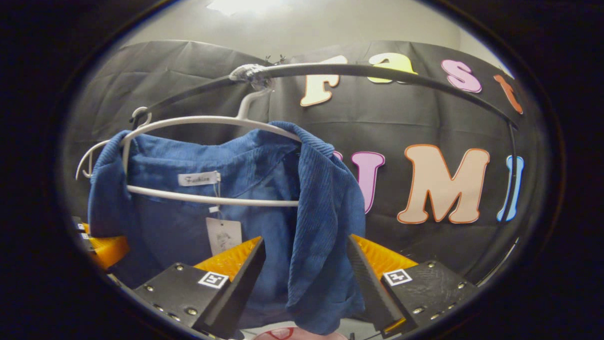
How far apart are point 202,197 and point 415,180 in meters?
0.555

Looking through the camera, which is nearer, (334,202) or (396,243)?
(334,202)

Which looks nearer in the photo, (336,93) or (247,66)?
(247,66)

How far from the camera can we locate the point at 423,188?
41.0 cm

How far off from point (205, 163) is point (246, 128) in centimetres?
67.3

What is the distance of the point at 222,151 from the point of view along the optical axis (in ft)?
0.580

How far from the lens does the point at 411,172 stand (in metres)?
0.444

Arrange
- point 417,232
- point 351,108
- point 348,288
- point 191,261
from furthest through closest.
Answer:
point 351,108
point 417,232
point 348,288
point 191,261

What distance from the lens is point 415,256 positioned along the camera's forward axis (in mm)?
400

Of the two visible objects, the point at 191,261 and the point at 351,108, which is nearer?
the point at 191,261

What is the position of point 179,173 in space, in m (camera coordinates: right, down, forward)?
(-0.130, 0.003, 0.133)

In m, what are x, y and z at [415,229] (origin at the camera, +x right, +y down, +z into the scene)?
(0.400, 0.235, 0.422)

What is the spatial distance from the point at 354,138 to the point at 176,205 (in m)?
0.594

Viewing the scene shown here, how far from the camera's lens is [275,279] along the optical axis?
0.164 metres

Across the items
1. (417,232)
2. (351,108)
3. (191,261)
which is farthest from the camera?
(351,108)

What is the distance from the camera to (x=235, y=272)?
0.074 meters

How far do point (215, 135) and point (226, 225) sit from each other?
2.040 feet

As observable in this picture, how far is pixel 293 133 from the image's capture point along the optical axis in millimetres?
180

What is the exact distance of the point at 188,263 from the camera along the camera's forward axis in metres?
0.126

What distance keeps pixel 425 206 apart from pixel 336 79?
729 mm

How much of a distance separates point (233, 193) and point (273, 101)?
0.876 m

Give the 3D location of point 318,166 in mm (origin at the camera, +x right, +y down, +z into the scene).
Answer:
(16, -3, 157)

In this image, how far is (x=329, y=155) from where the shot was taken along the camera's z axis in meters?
0.176
